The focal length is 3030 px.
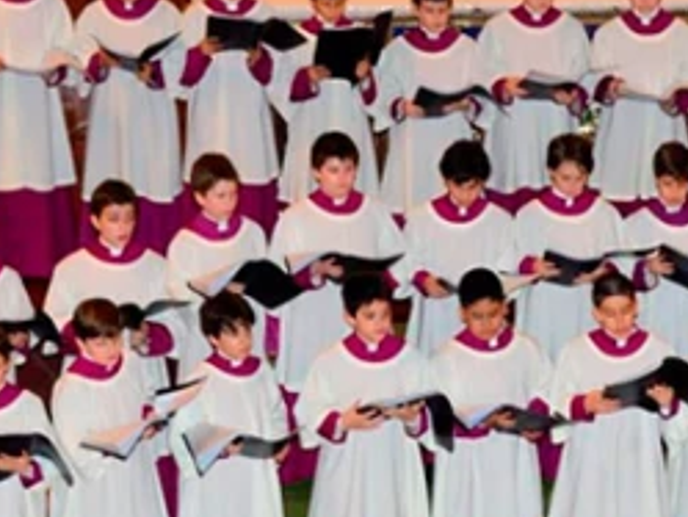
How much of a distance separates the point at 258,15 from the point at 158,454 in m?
2.21

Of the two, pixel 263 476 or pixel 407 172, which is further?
pixel 407 172

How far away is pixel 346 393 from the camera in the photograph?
10.0 meters

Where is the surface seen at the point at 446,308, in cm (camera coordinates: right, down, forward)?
(39, 19, 1142)

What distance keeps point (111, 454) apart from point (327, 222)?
1563 millimetres

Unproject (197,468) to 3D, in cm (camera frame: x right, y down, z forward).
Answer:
(-48, 69, 992)

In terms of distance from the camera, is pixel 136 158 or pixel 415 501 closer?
pixel 415 501

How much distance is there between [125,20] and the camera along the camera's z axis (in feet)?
39.9

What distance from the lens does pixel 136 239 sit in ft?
37.2

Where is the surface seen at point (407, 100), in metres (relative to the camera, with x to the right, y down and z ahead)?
(0.25, -0.62, 11.89)

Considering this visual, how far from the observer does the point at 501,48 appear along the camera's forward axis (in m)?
12.2

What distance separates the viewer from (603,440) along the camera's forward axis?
10.2m

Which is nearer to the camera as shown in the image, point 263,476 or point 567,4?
point 263,476

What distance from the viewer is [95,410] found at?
1001 cm

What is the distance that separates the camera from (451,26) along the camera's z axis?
1231 centimetres

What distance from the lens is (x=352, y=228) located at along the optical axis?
1101cm

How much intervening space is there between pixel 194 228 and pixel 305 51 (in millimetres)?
1522

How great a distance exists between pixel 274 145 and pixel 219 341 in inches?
98.9

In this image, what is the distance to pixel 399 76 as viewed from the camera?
1218cm

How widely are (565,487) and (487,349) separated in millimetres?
554

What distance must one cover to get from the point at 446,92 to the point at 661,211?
1.18 meters
